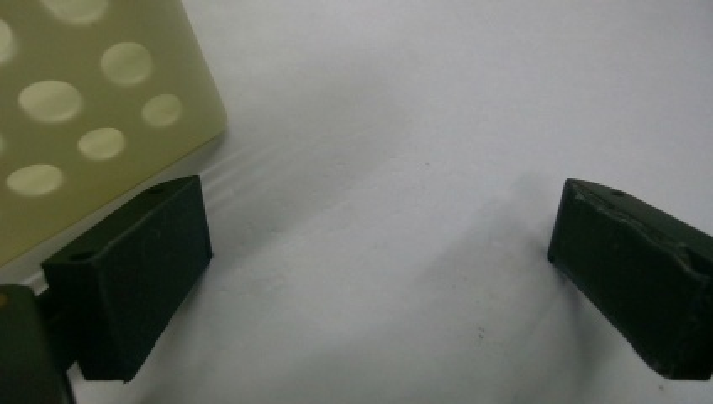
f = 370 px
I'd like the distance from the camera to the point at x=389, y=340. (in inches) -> Estimated at 3.5in.
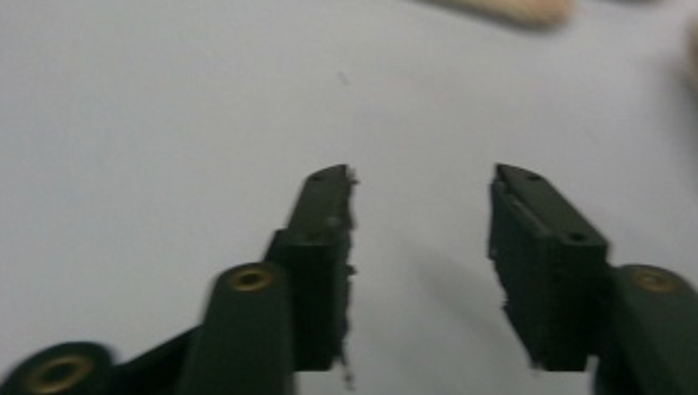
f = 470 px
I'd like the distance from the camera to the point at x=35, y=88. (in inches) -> Estimated at 8.2in.
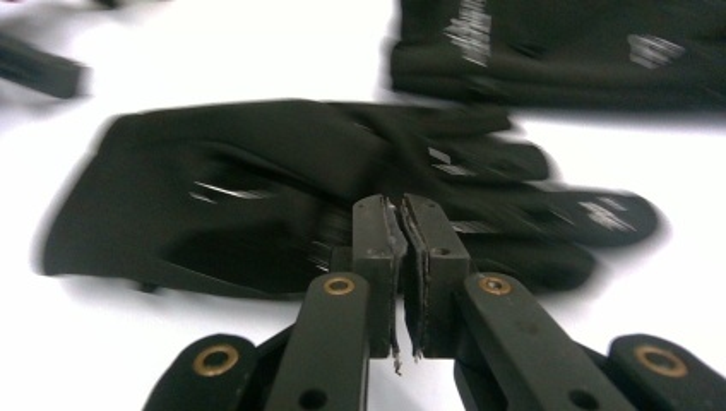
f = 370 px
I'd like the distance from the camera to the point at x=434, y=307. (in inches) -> Estimated at 3.0in.
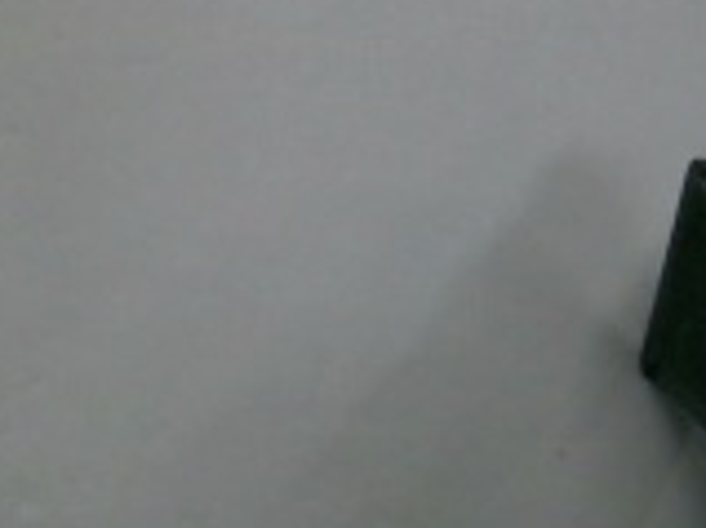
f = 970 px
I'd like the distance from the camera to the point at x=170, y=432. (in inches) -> Estimated at 3.7in.
